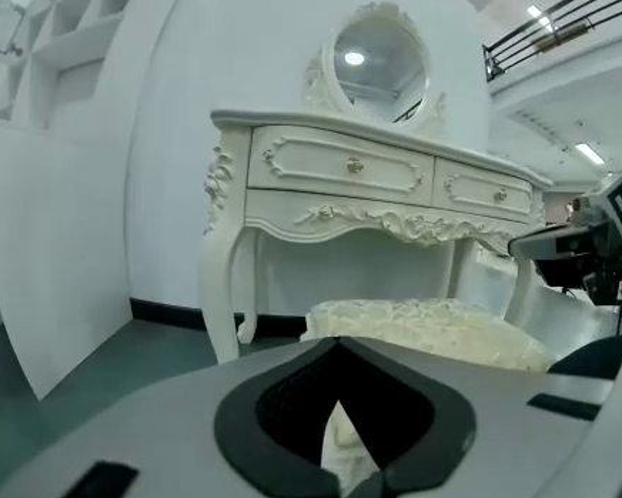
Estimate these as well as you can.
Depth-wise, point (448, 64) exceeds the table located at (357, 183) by 0.36 m.
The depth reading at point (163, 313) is 0.82 m.
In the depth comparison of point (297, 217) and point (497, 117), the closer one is point (297, 217).
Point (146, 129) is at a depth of 0.63 m.
